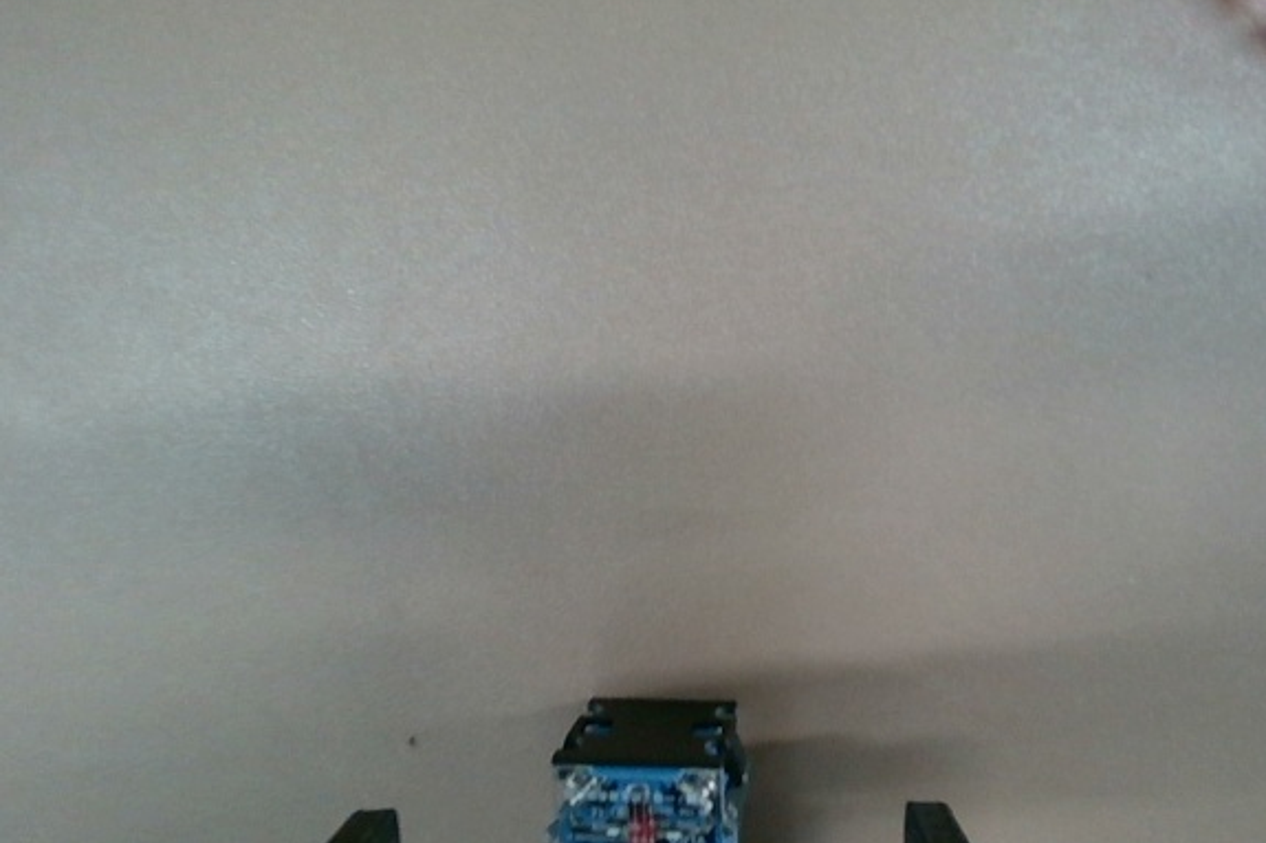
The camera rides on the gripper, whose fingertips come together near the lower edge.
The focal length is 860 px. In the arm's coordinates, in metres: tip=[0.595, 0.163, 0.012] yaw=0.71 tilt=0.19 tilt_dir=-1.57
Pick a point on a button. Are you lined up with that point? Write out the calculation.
Button: at (644, 826)
Spot straight below the gripper: (657, 825)
Offset right in the picture ≈ -0.002 m
Offset up in the picture ≈ 0.003 m
Picture right, in the arm's axes = (cos(yaw), sin(yaw)) = (cos(0.71), sin(0.71)) = (0.758, 0.652)
Picture up, in the arm's axes = (-sin(yaw), cos(yaw)) = (-0.652, 0.758)
Move = offset right × picture right + offset up × picture up = -0.002 × (0.758, 0.652) + 0.003 × (-0.652, 0.758) = (-0.003, 0.001) m
New position = tip + move = (0.595, 0.163) + (-0.003, 0.001) = (0.592, 0.164) m
Length of the move = √((-0.003)² + 0.001²) = 0.003 m
Lined up (within 0.02 m)? 0.003 < 0.02, so yes
